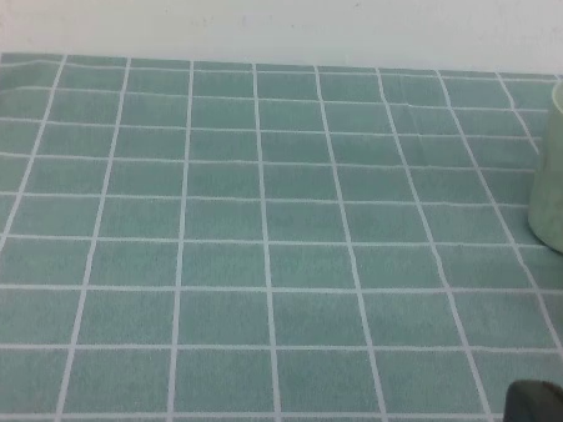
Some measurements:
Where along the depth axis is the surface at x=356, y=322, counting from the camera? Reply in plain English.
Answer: From the lens, the surface at x=356, y=322 is about 41.0 cm away.
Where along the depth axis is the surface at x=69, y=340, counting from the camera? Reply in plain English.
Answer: From the lens, the surface at x=69, y=340 is about 38.8 cm away.
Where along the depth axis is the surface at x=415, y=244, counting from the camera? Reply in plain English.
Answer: From the lens, the surface at x=415, y=244 is about 47.2 cm away.
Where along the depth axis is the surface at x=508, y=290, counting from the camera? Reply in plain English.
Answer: From the lens, the surface at x=508, y=290 is about 44.1 cm away.
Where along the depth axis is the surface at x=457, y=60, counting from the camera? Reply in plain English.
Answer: From the lens, the surface at x=457, y=60 is about 68.6 cm away.
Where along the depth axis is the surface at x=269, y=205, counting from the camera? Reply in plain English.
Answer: From the lens, the surface at x=269, y=205 is about 49.7 cm away.
